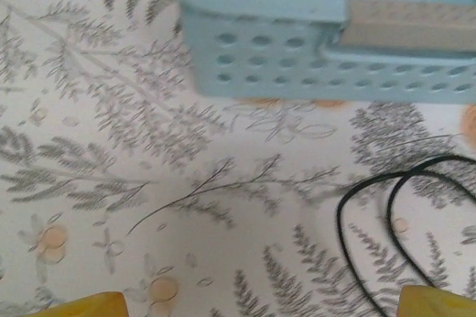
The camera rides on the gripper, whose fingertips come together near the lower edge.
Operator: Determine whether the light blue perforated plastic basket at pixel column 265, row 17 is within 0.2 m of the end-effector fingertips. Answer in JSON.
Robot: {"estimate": true}
